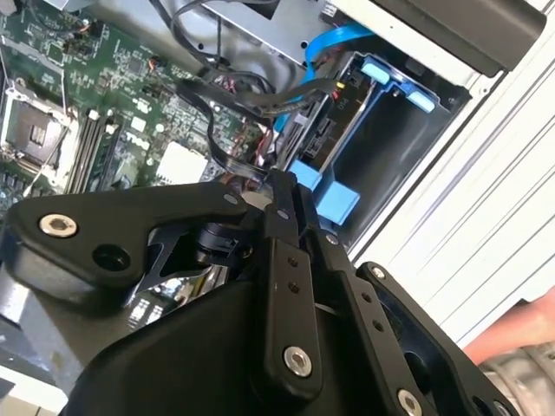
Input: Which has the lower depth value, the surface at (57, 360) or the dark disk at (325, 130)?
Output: The surface at (57, 360) is closest.
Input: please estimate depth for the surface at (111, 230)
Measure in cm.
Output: Looks like 7.6cm.
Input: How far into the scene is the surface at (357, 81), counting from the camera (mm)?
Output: It's about 206mm away.
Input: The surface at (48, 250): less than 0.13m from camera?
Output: Yep.
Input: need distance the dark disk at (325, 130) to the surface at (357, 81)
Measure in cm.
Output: Looks like 3.5cm.
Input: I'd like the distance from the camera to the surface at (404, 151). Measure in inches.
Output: That's 9.7in.
